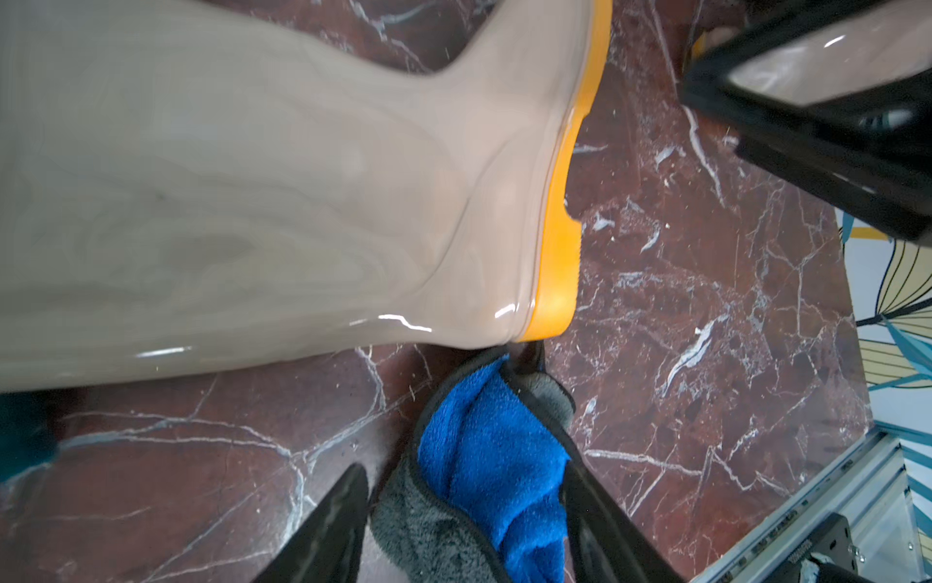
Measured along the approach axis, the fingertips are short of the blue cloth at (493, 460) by 51 mm.
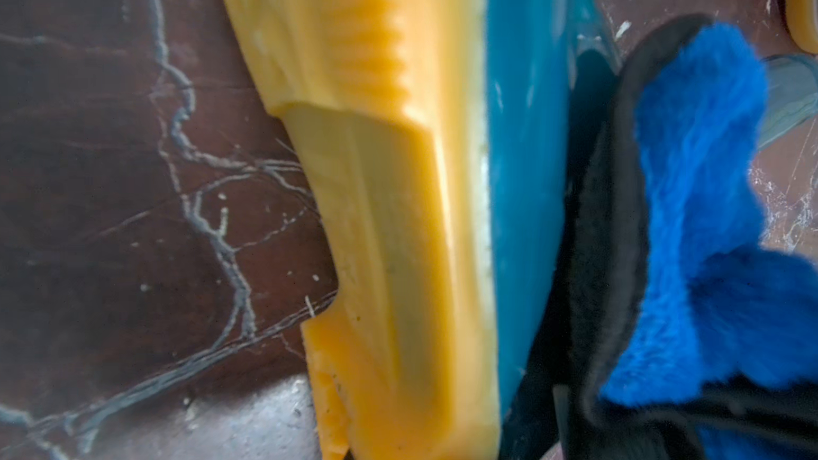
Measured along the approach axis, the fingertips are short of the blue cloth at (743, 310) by 6 mm.
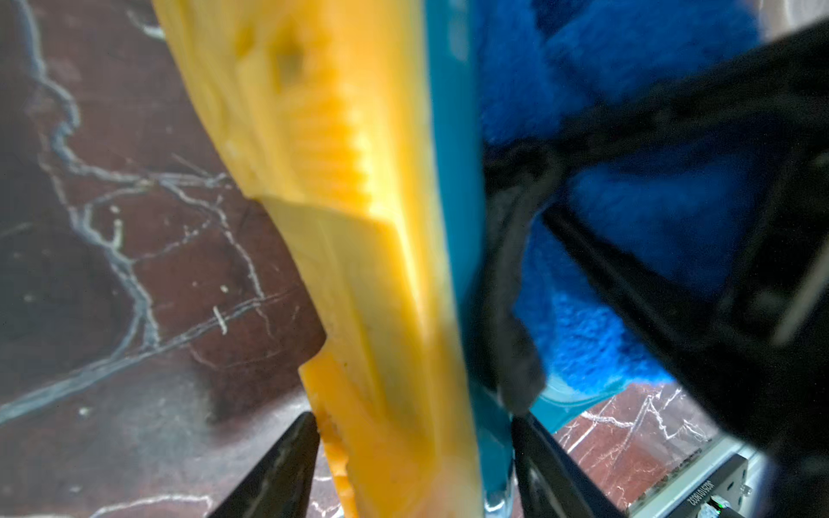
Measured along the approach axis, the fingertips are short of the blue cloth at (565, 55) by 14 mm.
